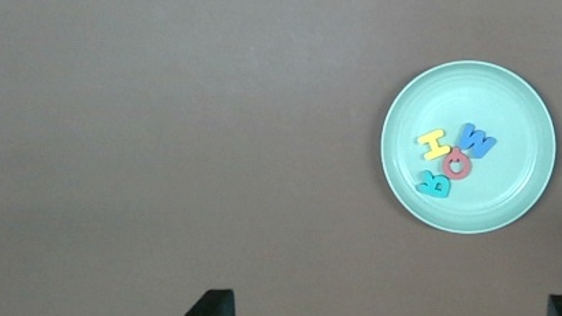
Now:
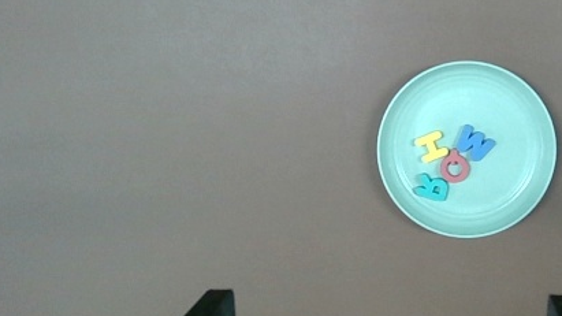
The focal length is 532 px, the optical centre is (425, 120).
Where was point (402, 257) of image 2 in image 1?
[405, 254]
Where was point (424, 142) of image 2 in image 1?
[427, 140]
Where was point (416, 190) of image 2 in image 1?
[419, 187]
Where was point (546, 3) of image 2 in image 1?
[545, 5]
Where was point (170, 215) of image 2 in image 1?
[177, 212]
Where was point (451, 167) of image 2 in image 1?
[453, 164]
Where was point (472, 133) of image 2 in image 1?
[473, 131]
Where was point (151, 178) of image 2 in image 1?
[159, 176]
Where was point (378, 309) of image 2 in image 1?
[381, 305]
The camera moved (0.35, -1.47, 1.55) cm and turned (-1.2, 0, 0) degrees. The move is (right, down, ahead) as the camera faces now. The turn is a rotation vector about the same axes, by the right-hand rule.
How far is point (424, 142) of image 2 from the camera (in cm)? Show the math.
Match in image 1: (427, 140)
Lens distortion: small
With the camera's turn undone = (427, 140) rotated by (1.2, 0, 0) degrees = (427, 129)
Shift in y = 129 - 142 = -13 px
Pixels from centre = 129 - 120 = 9 px
Depth = (focal length × move down - pixels from centre × move ahead) / shift = (532 × (-1.47) - 9 × 1.55) / (-13) = (-782.04 - 13.95) / (-13) = -795.99 / (-13) = 61.2 cm
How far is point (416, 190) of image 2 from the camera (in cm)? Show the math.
Match in image 1: (419, 187)
Lens distortion: small
With the camera's turn undone = (419, 187) rotated by (1.2, 0, 0) degrees = (419, 176)
Shift in y = 176 - 190 = -14 px
Pixels from centre = 176 - 120 = 56 px
Depth = (focal length × move down - pixels from centre × move ahead) / shift = (532 × (-1.47) - 56 × 1.55) / (-14) = (-782.04 - 86.8) / (-14) = -868.84 / (-14) = 62.1 cm
